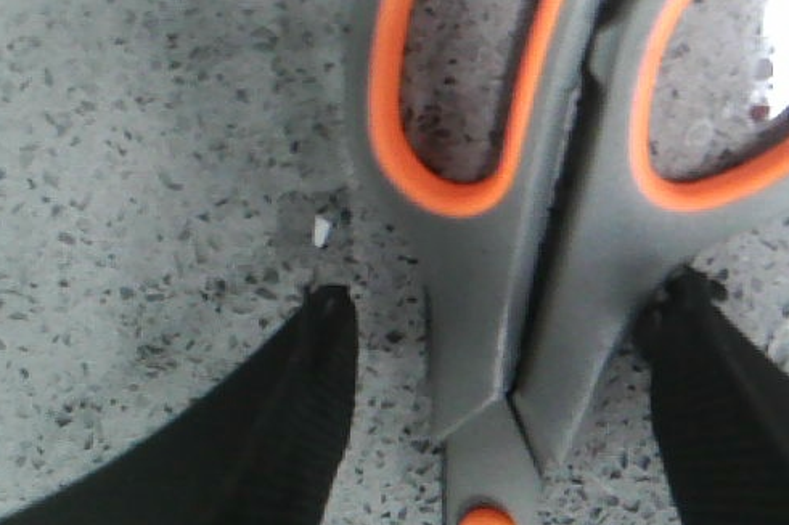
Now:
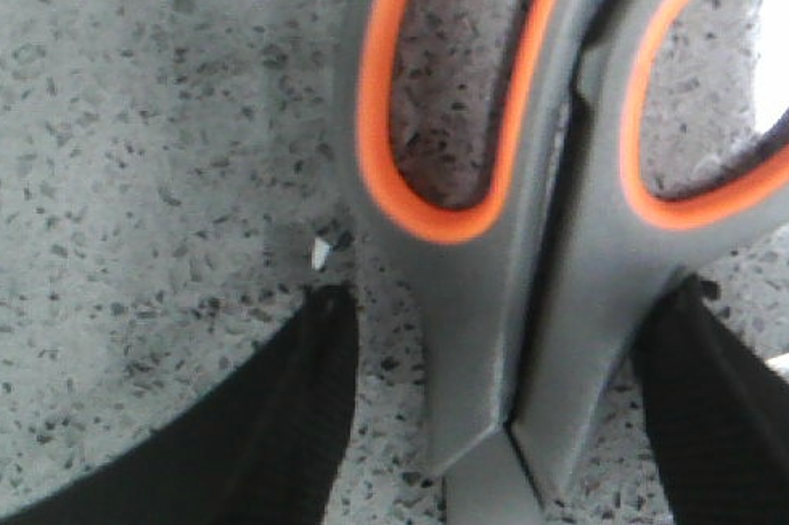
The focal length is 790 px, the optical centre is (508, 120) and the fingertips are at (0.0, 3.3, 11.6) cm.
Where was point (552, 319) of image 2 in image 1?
[557, 293]
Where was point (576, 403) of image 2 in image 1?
[577, 377]
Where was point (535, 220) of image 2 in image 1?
[544, 195]
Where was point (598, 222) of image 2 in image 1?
[605, 203]
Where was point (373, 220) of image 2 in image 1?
[381, 195]
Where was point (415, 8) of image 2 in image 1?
out of view
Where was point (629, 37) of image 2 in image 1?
[643, 19]
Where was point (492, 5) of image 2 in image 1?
out of view
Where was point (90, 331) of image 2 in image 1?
[101, 315]
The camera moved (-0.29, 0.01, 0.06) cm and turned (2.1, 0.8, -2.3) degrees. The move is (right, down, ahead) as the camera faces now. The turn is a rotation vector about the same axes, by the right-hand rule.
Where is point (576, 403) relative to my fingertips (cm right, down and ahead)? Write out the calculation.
Match in image 1: (577, 377)
Lens distortion: small
With the camera's turn undone = (577, 377) rotated by (-2.1, -0.8, 2.3) degrees = (556, 412)
Shift in x = 556 − 576 = -20 px
Pixels from centre = 556 − 508 = 48 px
Depth = (focal length × move right − pixels from centre × move ahead) / shift = (790 × (-0.29) − 48 × 0.06) / (-20) = (-229.1 − 2.88) / (-20) = -231.98 / (-20) = 11.6 cm
Right of the camera = (x − centre x) × depth / focal length = (576 − 508) × 11.6 / 790 = 1.0 cm
Down from the camera = (y − centre y) × depth / focal length = (403 − 120) × 11.6 / 790 = 4.2 cm
Offset = (right, down, depth) − fingertips = (1.0, 4.2, 11.6) − (0.0, 3.3, 11.6) = (1.0, 0.9, 0.0) cm
Between the fingers? yes
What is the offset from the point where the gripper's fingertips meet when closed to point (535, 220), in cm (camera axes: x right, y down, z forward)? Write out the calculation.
Match in image 1: (544, 195)
Lens distortion: small
With the camera's turn undone = (544, 195) rotated by (-2.1, -0.8, 2.3) degrees = (529, 225)
Shift in x = 529 − 535 = -6 px, too small to triangulate
Estimated depth ≈ 11.9 cm
Right of the camera = (x − centre x) × depth / focal length = (535 − 508) × 11.9 / 790 = 0.4 cm
Down from the camera = (y − centre y) × depth / focal length = (220 − 120) × 11.9 / 790 = 1.5 cm
Offset = (right, down, depth) − fingertips = (0.4, 1.5, 11.9) − (0.0, 3.3, 11.6) = (0.4, -1.8, 0.3) cm
Between the fingers? maybe
